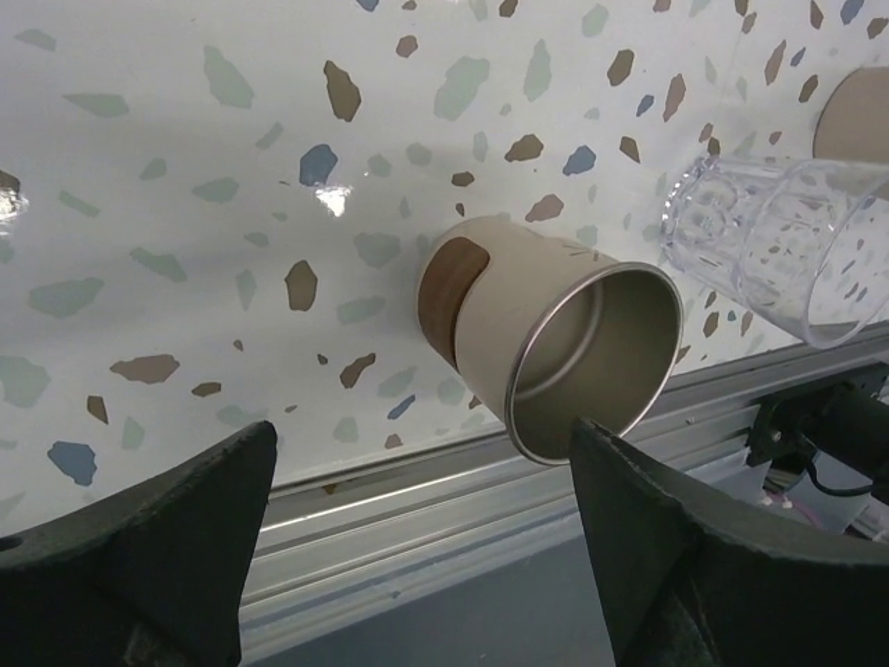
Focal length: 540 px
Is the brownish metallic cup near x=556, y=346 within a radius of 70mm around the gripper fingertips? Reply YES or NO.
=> NO.
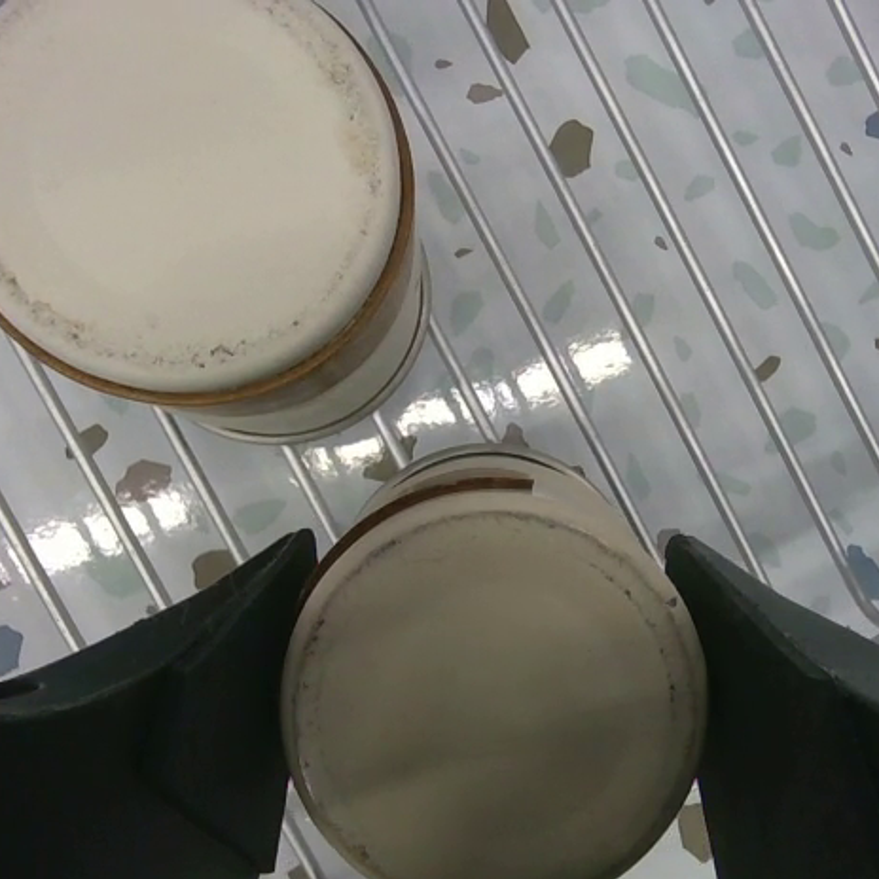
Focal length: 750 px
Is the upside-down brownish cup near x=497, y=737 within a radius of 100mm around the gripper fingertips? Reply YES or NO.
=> YES.
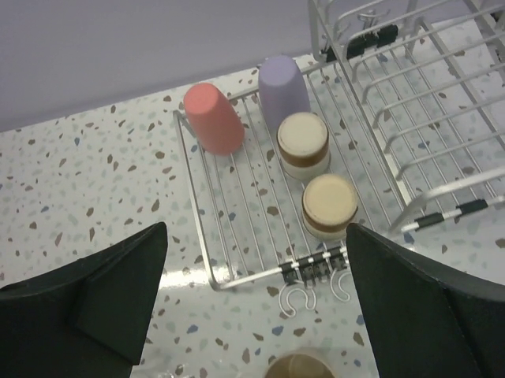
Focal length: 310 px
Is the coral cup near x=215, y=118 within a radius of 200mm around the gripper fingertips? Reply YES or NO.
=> NO.
